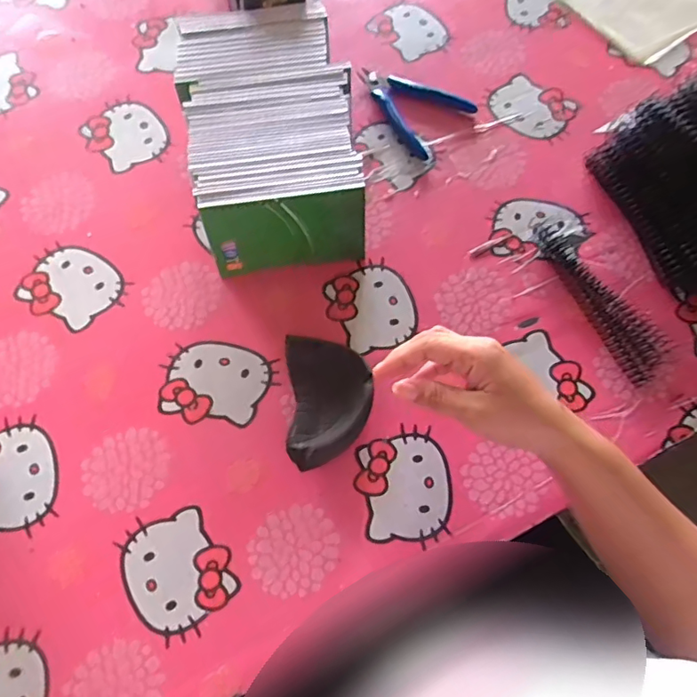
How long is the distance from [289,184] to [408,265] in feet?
0.42

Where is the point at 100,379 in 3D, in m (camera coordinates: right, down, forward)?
(-0.205, 0.025, 0.444)

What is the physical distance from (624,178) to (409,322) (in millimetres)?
240

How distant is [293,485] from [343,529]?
0.165ft

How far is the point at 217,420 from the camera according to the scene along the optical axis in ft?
1.43

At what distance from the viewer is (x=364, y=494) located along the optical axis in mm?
418

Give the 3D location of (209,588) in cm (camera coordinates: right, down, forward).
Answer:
(-10.2, 17.5, 39.4)

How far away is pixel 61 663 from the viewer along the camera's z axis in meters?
0.38

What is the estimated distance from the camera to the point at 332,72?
462 mm

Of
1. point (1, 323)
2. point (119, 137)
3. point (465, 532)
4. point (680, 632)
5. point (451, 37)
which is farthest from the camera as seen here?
point (451, 37)

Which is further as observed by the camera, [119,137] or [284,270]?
[119,137]

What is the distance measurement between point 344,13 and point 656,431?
0.53m

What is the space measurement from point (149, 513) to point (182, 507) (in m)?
0.03

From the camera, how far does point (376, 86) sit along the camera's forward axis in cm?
54.5

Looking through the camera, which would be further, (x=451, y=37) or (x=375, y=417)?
(x=451, y=37)

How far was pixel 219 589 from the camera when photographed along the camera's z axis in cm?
39.4

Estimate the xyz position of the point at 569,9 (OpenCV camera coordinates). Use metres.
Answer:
(0.242, -0.371, 0.590)

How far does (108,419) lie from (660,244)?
0.49 m

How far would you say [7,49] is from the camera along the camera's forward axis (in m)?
0.57

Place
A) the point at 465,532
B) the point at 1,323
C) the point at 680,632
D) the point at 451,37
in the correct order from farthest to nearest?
the point at 451,37, the point at 1,323, the point at 465,532, the point at 680,632

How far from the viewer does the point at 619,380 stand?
0.46 m

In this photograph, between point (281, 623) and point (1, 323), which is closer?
point (281, 623)

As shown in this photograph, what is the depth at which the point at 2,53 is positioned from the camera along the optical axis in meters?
0.56
